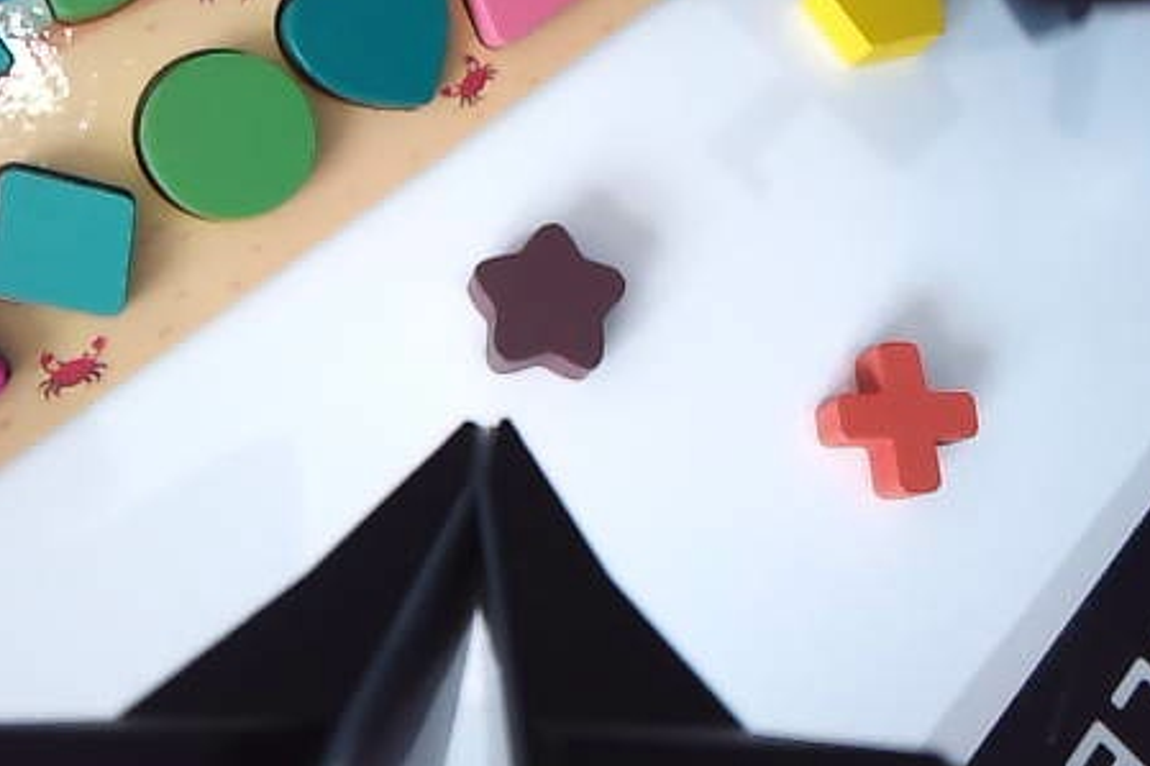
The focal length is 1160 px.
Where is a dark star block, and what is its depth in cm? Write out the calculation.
Pixel: (546, 301)
Edges: (468, 293), (619, 305)
Size in the image = sqrt((619 - 468)^2 + (305 - 293)^2) = 151 px
True size: about 3.4 cm
Distance from the camera = focal length * true size / size in the image = 1160 * 3.4 / 151 = 26.1 cm
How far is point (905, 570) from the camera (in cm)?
26.6
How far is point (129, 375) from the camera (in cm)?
24.1
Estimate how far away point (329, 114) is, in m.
0.258
